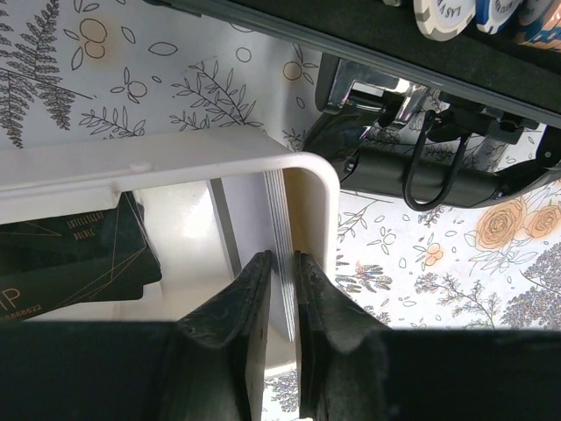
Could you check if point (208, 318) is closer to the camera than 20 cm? Yes.
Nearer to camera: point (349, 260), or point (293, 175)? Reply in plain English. Between point (349, 260) and point (293, 175), the one that comes first in depth is point (293, 175).
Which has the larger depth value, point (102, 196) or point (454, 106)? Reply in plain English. Comparing how far point (102, 196) and point (454, 106) are from the camera, the farther is point (454, 106).
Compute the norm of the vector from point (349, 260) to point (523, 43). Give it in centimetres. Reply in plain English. The Euclidean distance from point (349, 260) to point (523, 43) measures 13.7 cm.
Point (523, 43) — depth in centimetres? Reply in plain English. The camera is separated from point (523, 43) by 13.1 cm.
